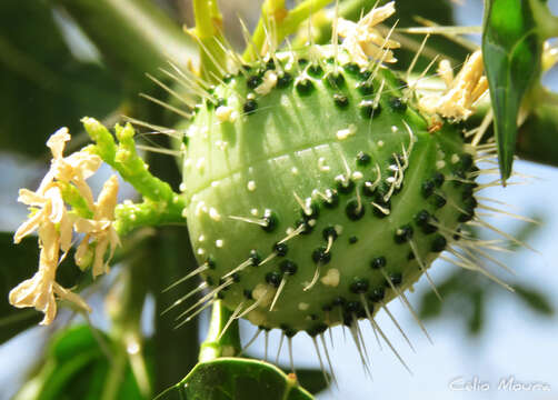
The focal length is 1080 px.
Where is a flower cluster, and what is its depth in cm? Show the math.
Location: (65, 226)
Opposite edges: (45, 323), (82, 150)
Size in pixels = √((82 - 45)² + (323 - 150)²) = 177 px
True size ≈ 1.1 cm
Distance = focal length × true size / size in pixels = 1080 × 1.1 / 177 = 6.7 cm
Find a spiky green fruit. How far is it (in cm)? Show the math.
Location: (319, 190)
Opposite edges: (186, 210), (472, 170)
Size in pixels = √((472 - 186)² + (210 - 170)²) = 289 px
True size ≈ 1.8 cm
Distance = focal length × true size / size in pixels = 1080 × 1.8 / 289 = 6.7 cm
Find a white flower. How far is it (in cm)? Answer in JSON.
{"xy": [100, 229], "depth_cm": 6.6}
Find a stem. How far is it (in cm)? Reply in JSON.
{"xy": [138, 178], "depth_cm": 7.0}
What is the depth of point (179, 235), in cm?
9.6
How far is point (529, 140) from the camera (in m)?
0.077
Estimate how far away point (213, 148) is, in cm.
6.9
